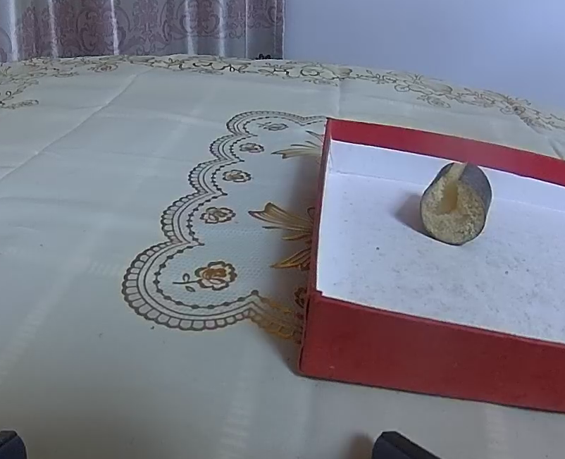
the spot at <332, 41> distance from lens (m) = 1.235
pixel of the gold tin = No gold tin in this image.
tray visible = Yep.
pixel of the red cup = Can't see any red cup.
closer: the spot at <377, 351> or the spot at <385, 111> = spot at <377, 351>
